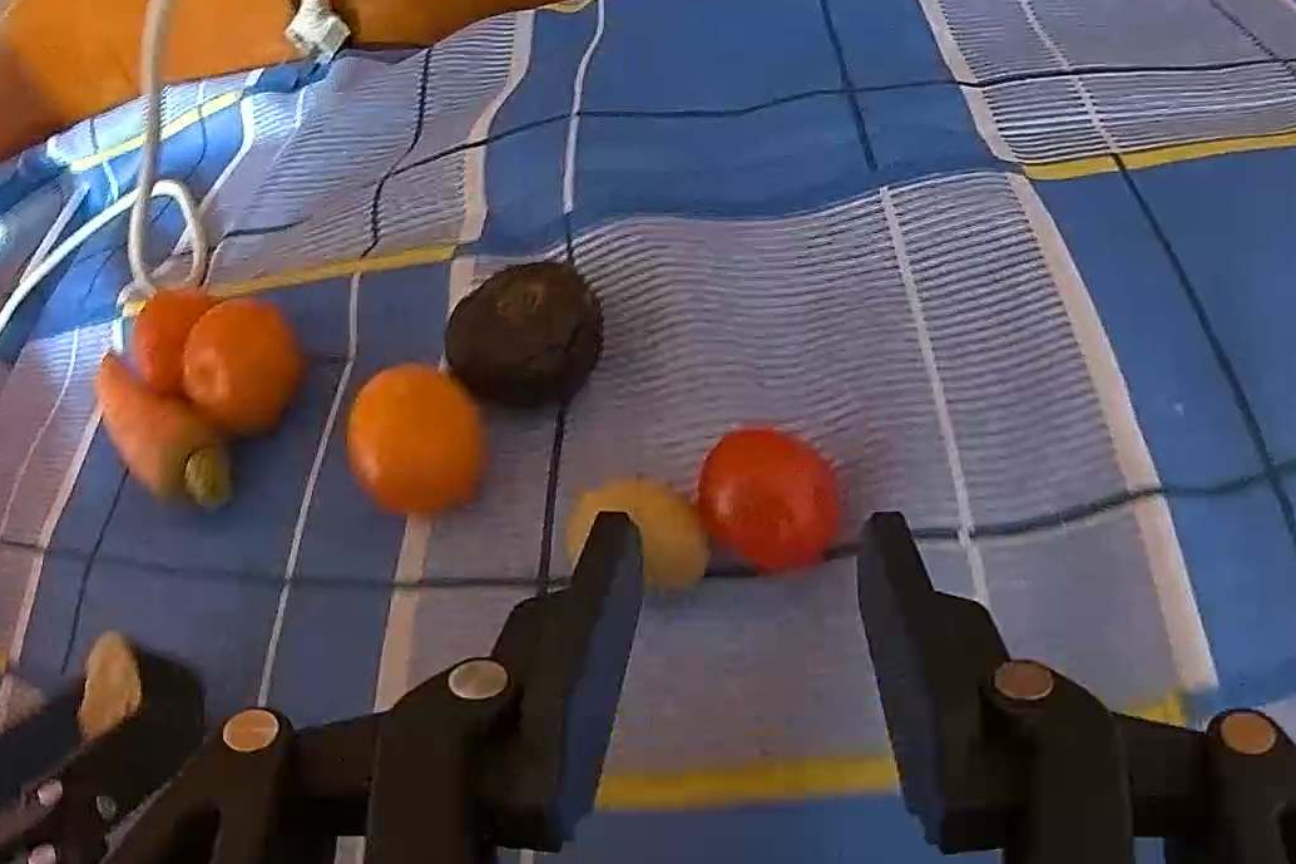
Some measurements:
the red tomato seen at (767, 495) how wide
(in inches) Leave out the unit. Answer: 1.1
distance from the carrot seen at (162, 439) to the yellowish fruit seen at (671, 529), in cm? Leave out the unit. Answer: 15.7
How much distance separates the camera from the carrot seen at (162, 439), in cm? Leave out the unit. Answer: 17.4
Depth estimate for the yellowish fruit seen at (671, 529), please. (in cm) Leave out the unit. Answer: 14.4
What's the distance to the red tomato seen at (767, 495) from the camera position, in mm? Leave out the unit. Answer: 144
